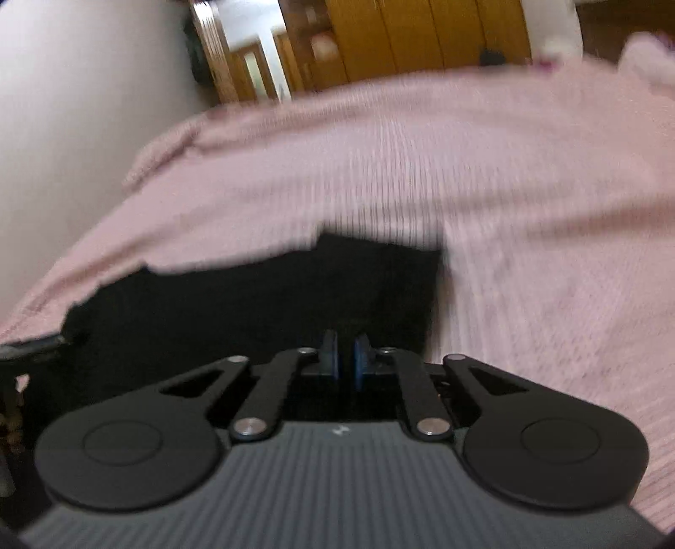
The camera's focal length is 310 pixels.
Guess how far the spot at pixel (x=496, y=65) is from the lens. (in m)
Answer:
1.98 meters
how much deeper in the frame is the spot at pixel (x=450, y=29) than the bed cover located at (x=506, y=190)
(in m)
Answer:
1.66 meters
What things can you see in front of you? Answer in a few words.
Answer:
Black cloth, pink bedding, wooden cupboards, pale wall
I need to know if the spot at pixel (x=387, y=59) is closer than 1.2 meters to the camera. (yes/no)
Answer:
No
distance from camera to the spot at pixel (x=239, y=82) (m)?
Answer:
2.65 meters
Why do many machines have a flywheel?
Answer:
A flywheel stores rotational energy and helps keep the machine's speed steady.
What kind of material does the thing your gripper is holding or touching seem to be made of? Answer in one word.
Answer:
Fabric
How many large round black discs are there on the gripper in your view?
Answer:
There are two large round black discs on the gripper.
